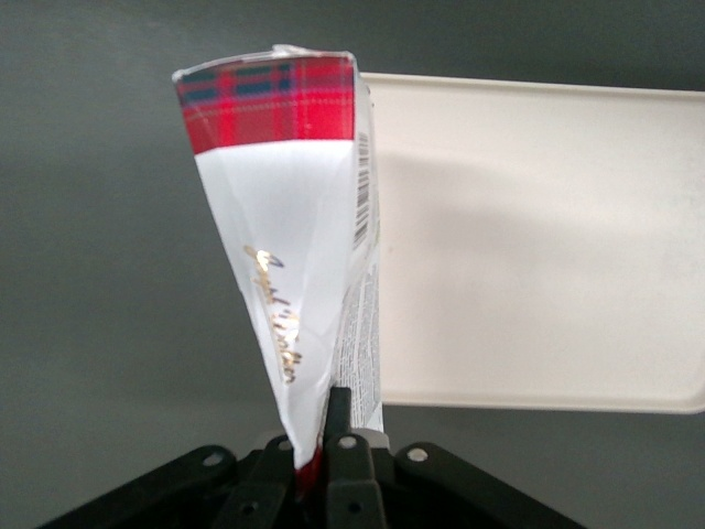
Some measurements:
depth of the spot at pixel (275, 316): 10.8 centimeters
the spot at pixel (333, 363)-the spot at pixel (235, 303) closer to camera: The spot at pixel (333, 363)
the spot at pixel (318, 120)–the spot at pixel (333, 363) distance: 6.5 centimeters
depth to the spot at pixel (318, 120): 10.1 centimeters
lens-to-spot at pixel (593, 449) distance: 40.5 centimeters
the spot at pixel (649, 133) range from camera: 31.6 centimeters
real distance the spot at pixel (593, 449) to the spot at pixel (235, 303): 36.0 centimeters
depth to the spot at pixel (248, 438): 39.4 centimeters
